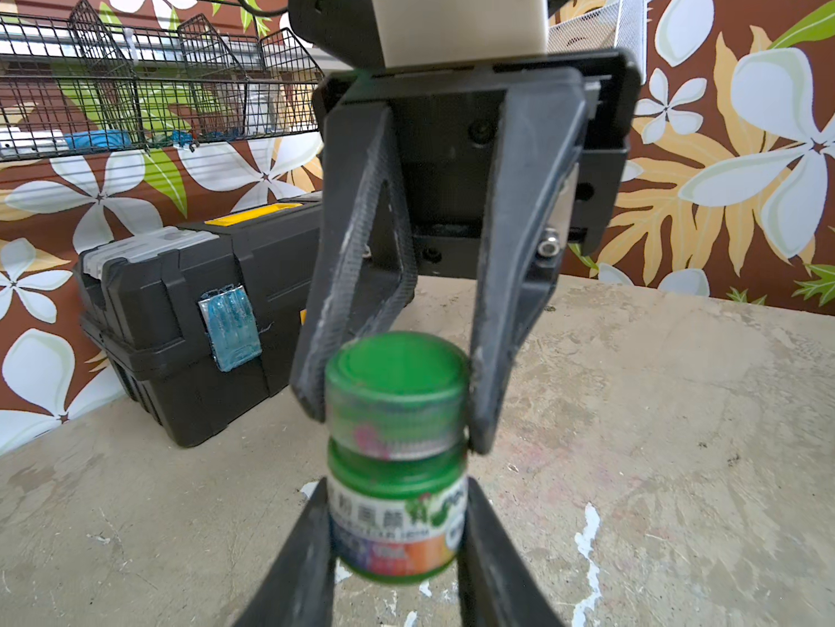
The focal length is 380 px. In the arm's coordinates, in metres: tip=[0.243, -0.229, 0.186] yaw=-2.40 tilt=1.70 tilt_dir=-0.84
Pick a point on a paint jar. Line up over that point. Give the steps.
Paint jar: pixel (393, 529)
Going straight down, the gripper lands at: (401, 499)
Offset right in the image ~ 0.000 m
Offset up in the image ~ -0.022 m
Image right, in the arm's axes = (cos(yaw), sin(yaw)) = (cos(-2.40), sin(-2.40)) = (-0.737, -0.675)
Image up, in the arm's axes = (-sin(yaw), cos(yaw)) = (0.675, -0.737)
Move = offset right * image right + offset up * image up = 0.000 * (-0.737, -0.675) + (-0.022) * (0.675, -0.737) = (-0.015, 0.016) m
Goal = tip + move = (0.243, -0.229) + (-0.015, 0.016) = (0.228, -0.213) m
Distance to move = sqrt((-0.015)**2 + 0.016**2) = 0.022 m
Lined up already (within 0.02 m)? 0.022 >= 0.02, so no
